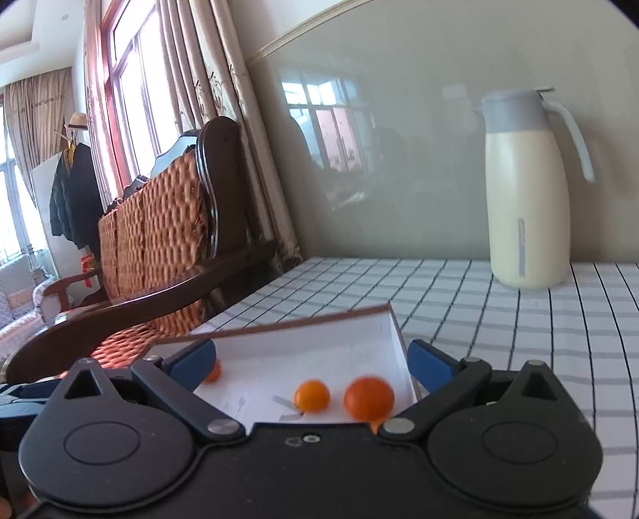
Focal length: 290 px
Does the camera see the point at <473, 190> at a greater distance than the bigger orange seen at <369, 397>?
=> yes
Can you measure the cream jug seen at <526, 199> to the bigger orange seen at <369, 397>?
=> About 12.0 in apart.
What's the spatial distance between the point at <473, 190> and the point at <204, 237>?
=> About 23.1 in, straight-line.
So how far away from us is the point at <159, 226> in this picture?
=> 32.9 in, roughly.
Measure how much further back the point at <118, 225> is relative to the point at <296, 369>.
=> Estimated 35.9 in.
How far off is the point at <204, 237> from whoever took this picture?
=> The point at <204, 237> sits about 26.6 in away.
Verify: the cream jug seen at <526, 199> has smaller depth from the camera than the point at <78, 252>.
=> yes
